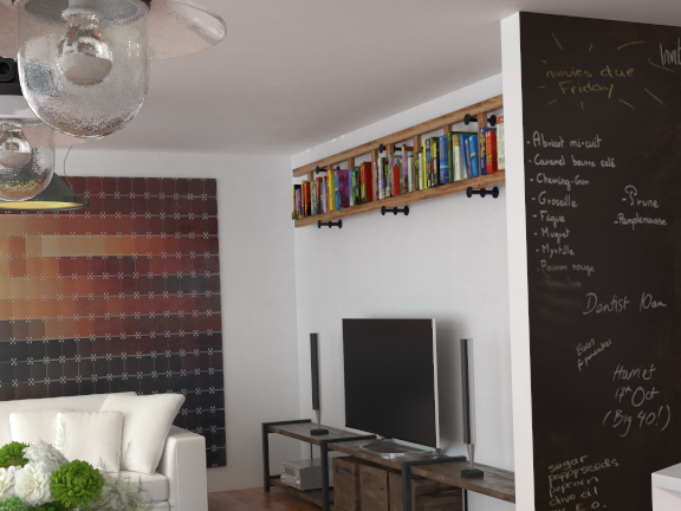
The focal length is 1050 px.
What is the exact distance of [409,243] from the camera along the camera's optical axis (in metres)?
6.29

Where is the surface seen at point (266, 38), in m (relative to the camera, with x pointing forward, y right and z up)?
(4.52, -0.31, 0.92)

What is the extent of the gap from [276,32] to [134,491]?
9.90ft

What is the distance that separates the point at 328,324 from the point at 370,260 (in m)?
0.86

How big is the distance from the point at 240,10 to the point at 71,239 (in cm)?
373

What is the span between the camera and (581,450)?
4.23m

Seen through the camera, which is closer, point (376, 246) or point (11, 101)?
point (11, 101)

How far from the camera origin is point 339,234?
725cm

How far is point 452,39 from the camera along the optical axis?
464cm

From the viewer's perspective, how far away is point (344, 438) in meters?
6.66

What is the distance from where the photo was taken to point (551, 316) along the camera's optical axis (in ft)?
13.8

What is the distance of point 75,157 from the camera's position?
293 inches

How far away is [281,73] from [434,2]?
1321mm

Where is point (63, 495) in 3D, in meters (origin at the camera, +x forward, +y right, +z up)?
(1.58, -0.42, -0.36)

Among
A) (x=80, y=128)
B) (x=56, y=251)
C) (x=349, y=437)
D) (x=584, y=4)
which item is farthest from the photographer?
(x=56, y=251)

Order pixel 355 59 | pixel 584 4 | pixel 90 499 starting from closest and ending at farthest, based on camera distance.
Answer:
pixel 90 499
pixel 584 4
pixel 355 59

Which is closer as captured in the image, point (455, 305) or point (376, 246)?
point (455, 305)

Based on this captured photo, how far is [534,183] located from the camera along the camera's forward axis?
4200mm

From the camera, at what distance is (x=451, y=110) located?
5817 millimetres

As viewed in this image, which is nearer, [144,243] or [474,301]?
[474,301]

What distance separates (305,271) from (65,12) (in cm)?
656

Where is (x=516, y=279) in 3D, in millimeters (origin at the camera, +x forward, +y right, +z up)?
(4248, 713, -99)

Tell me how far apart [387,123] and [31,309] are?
279cm
